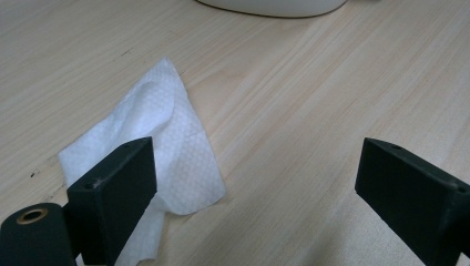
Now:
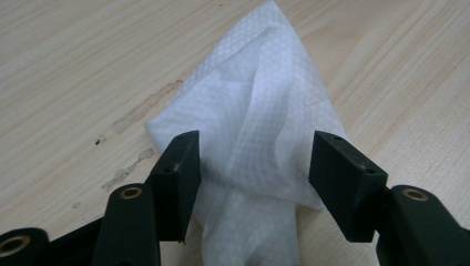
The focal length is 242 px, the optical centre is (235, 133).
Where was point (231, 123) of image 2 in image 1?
hidden
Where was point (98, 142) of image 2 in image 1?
[32, 175]
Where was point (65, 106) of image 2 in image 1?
[12, 150]
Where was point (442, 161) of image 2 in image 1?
[295, 163]
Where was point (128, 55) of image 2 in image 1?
[67, 106]
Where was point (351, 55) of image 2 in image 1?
[236, 90]
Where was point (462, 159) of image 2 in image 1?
[310, 160]
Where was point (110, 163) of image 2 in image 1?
[39, 190]
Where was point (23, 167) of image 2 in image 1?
out of view
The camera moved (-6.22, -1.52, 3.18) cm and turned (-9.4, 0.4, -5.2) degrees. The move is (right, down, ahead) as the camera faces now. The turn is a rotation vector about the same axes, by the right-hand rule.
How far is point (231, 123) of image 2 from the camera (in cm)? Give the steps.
Same point in image 1: hidden, so can't triangulate
Estimated depth ≈ 9.3 cm
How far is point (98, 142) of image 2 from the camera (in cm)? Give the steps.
Same point in image 1: (32, 175)
Lens distortion: small
Without the rotation = (32, 175) rotated by (9.4, -0.4, 5.2) degrees = (30, 117)
Parallax in x = 30 - 98 = -68 px
Pixels from centre = 30 - 235 = -205 px
Depth = (focal length * move right - pixels from centre * move ahead) / parallax = (242 * (-6.22) - (-205) * 3.18) / (-68) = (-1505.24 - (-651.9)) / (-68) = -853.34 / (-68) = 12.5 cm
